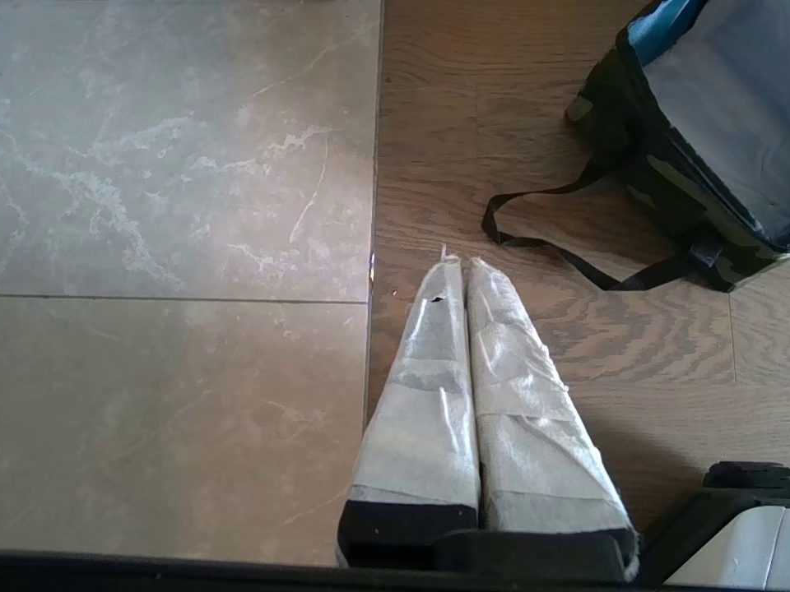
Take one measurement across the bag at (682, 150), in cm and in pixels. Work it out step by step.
True span ≈ 26.7 cm
Opposite edges: (607, 54), (774, 266)
Span in pixels = √((774 − 607)² + (266 − 54)²) = 270 px
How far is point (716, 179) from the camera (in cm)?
50.3
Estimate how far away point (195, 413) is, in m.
0.642
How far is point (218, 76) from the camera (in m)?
0.733
